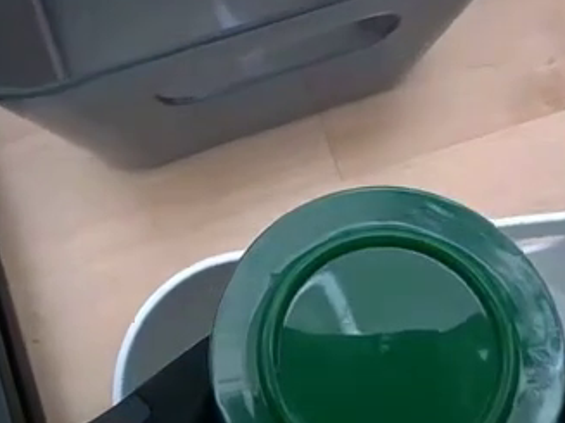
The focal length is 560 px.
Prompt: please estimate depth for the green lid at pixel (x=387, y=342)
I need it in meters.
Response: 0.071 m

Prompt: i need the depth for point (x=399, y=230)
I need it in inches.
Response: 3.0 in

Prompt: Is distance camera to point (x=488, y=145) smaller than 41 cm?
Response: yep

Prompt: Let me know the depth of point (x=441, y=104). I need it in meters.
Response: 0.191 m

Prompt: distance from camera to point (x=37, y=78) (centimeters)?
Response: 18.0 cm

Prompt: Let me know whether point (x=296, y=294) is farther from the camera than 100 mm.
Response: nope

